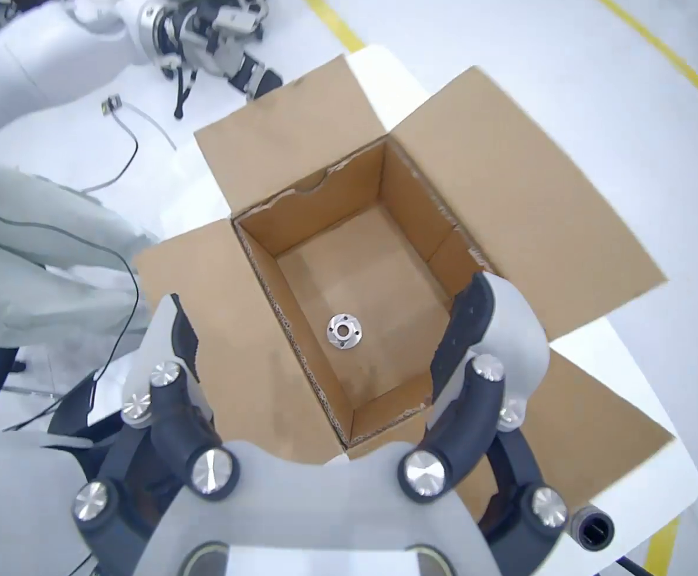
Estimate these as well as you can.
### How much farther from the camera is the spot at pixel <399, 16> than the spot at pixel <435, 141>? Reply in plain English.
It's 1101 mm deeper.

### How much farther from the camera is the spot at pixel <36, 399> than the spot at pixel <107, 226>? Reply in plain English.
It's 476 mm deeper.

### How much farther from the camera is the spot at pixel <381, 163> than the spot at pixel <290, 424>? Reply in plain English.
It's 116 mm deeper.

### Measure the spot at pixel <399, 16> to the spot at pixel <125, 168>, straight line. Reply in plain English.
About 1670 mm apart.

